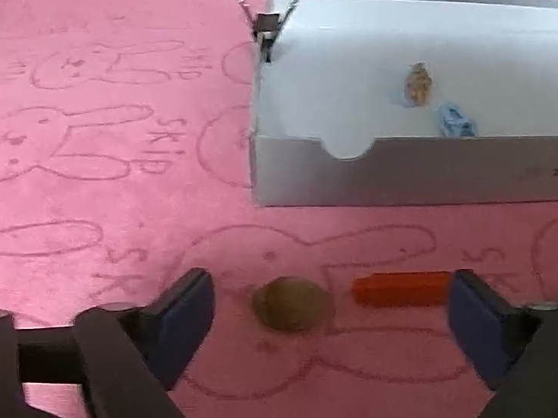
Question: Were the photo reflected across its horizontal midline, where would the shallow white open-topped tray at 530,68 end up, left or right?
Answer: right

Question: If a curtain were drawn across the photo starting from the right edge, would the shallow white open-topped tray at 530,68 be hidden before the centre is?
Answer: yes

